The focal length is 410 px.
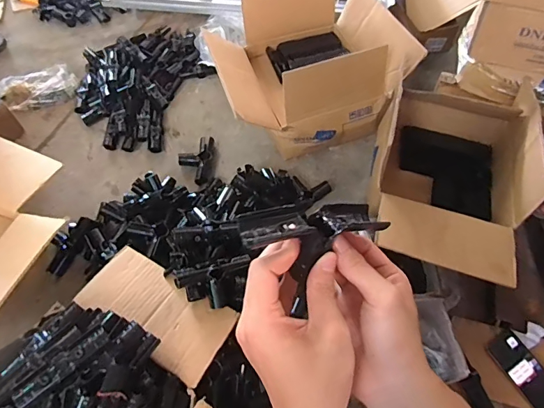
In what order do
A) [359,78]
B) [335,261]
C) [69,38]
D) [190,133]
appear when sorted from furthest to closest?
[69,38] > [190,133] > [359,78] > [335,261]

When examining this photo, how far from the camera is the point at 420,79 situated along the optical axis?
125.4 cm

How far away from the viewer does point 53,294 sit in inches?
35.44

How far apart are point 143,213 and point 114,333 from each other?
318mm

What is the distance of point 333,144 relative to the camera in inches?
41.24

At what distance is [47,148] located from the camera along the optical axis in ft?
3.60

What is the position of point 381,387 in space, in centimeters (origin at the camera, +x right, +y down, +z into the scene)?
(8.4, 13.9, 32.1)

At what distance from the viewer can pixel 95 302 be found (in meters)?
0.70

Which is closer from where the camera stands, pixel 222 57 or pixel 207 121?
pixel 222 57

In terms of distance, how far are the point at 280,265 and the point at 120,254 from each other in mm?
558

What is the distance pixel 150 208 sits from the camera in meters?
0.89

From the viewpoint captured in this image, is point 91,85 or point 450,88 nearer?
point 450,88

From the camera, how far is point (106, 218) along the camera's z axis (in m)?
0.93

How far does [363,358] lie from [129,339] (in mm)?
425

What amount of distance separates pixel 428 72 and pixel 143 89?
84.9 centimetres

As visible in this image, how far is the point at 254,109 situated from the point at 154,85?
37.0 centimetres

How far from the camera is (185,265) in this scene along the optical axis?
724mm

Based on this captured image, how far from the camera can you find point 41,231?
767 mm

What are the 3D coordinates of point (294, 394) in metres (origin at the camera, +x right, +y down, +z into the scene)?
(0.016, 0.129, 0.289)

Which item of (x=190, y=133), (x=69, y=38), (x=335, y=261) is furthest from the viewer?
(x=69, y=38)

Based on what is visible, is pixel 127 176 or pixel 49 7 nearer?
pixel 127 176

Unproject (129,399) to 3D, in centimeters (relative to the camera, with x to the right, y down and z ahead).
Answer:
(-19.4, 26.5, 58.9)

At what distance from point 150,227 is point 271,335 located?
2.048 ft
